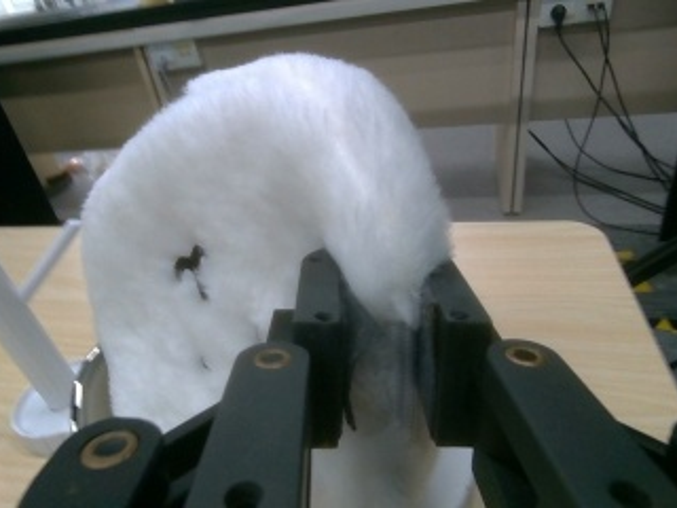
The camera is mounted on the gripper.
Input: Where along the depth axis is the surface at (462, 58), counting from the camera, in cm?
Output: I'd estimate 133.7 cm.
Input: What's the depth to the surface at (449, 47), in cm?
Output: It's 132.4 cm away.
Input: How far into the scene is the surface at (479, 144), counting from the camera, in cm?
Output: 212.6 cm from the camera.
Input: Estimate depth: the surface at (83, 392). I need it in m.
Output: Depth: 0.166 m.
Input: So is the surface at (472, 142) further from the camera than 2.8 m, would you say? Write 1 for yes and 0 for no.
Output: 0
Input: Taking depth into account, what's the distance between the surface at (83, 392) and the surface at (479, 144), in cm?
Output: Looks like 216.6 cm.
